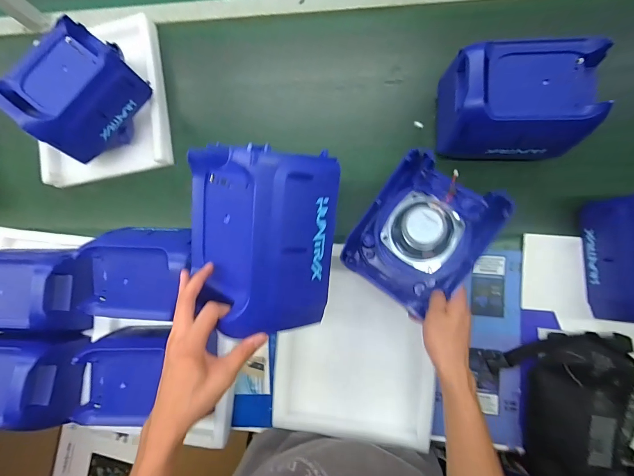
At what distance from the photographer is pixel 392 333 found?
2.008 feet

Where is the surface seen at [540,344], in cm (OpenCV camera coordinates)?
(42.2, 20.0, 60.2)

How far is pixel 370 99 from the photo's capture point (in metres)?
0.67

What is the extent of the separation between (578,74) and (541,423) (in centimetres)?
58.7

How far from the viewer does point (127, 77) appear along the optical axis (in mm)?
621

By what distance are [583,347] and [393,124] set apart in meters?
0.55

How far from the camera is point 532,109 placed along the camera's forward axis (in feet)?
1.67

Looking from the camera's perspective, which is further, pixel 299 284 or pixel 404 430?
pixel 404 430

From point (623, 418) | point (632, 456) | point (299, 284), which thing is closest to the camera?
point (299, 284)

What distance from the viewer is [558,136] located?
0.53 m

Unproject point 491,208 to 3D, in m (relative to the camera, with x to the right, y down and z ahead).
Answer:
(0.255, -0.044, 0.466)

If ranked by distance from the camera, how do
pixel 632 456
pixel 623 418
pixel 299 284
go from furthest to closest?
pixel 632 456 → pixel 623 418 → pixel 299 284

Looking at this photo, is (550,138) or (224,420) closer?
(550,138)

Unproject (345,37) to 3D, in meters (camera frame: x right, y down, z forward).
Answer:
(0.066, -0.467, 0.743)

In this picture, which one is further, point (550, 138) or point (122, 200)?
point (122, 200)

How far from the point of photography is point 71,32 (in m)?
0.60

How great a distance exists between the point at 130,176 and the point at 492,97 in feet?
2.49

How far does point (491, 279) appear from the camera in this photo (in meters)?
0.62

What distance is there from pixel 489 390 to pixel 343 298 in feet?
1.07

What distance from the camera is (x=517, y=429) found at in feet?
1.92

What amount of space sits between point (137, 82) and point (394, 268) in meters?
0.62

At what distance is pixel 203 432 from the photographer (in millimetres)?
609

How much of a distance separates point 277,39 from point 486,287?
0.69 m
